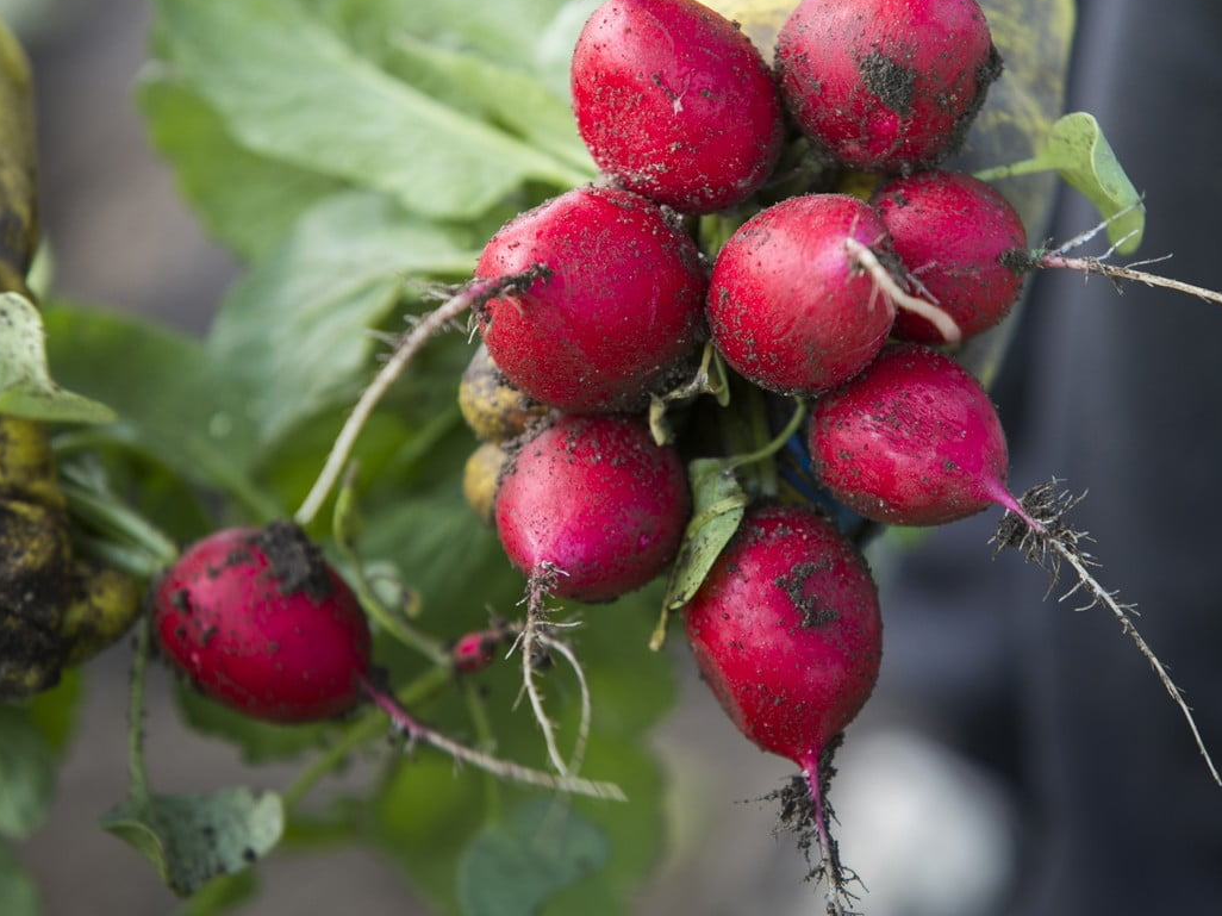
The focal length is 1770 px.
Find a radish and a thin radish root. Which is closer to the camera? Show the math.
Radish: at (295, 641), depth: about 26.2 cm
Thin radish root: at (1080, 562), depth: about 22.7 cm
Compare the depths: 22.7 < 26.2
Answer: thin radish root
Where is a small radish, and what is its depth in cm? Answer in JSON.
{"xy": [593, 301], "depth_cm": 22.3}
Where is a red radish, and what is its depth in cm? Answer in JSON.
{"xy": [790, 641], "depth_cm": 23.0}
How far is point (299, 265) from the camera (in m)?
0.337
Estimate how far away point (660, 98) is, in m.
0.229
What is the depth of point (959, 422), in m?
0.227
